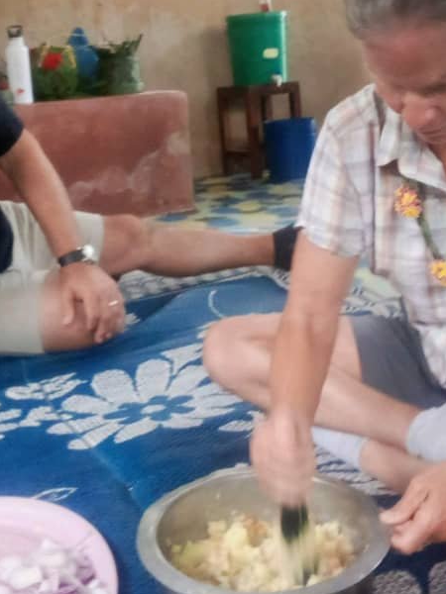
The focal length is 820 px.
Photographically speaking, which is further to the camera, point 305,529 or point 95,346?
point 95,346

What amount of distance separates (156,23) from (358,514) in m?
3.25

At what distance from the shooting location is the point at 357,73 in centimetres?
448

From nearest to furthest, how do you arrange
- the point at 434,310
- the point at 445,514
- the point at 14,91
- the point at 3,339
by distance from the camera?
1. the point at 445,514
2. the point at 434,310
3. the point at 3,339
4. the point at 14,91

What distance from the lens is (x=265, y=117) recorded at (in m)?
4.08

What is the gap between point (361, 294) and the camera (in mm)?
2013

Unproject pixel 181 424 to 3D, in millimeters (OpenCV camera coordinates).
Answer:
(-71, 217, 1444)

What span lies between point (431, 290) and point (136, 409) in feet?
2.24

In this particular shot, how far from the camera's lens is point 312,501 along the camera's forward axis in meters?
0.98

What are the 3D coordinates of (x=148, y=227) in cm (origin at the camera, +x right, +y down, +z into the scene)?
(-19, -18, 207)

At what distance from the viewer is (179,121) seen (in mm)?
3233

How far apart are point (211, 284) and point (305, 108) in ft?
7.94

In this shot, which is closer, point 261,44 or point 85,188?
point 85,188

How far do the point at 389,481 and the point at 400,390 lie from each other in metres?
0.12

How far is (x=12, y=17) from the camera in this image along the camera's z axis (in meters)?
3.19

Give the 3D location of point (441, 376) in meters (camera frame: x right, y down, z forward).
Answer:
(0.28, 0.10, 1.09)

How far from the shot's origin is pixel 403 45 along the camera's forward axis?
75 cm

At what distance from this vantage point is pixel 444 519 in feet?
2.76

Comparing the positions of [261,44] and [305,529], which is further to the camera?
[261,44]

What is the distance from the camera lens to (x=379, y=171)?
98 cm

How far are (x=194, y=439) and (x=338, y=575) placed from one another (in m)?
0.60

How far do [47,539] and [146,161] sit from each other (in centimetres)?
230

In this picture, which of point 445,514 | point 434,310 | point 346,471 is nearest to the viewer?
point 445,514
